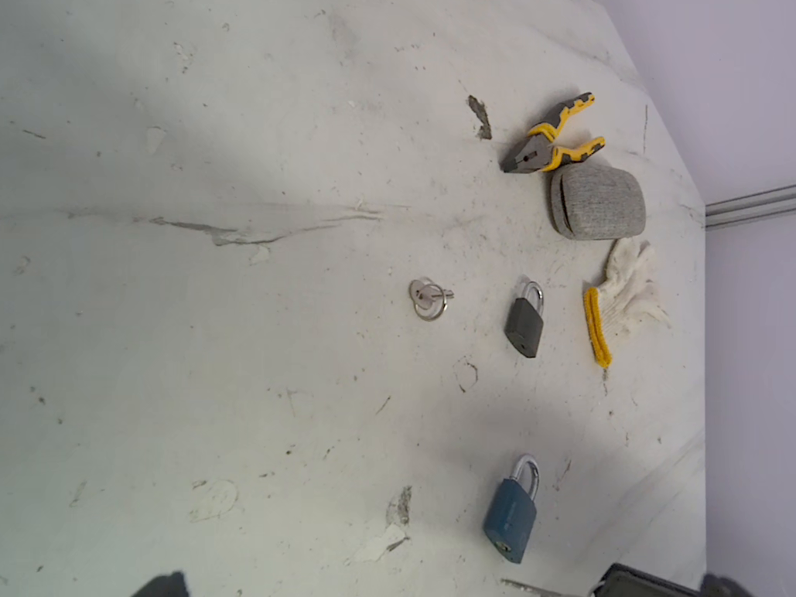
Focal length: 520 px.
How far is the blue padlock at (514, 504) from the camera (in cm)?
35.0
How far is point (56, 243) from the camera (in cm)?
16.8
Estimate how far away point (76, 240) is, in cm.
17.3
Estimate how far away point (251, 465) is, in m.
0.212
